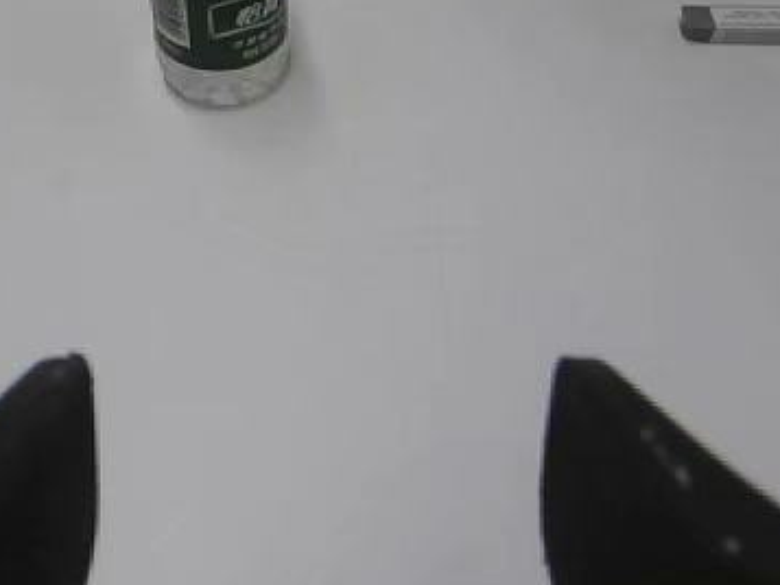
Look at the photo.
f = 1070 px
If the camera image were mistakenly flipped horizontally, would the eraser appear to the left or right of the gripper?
left

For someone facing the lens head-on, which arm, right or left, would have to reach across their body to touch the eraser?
right

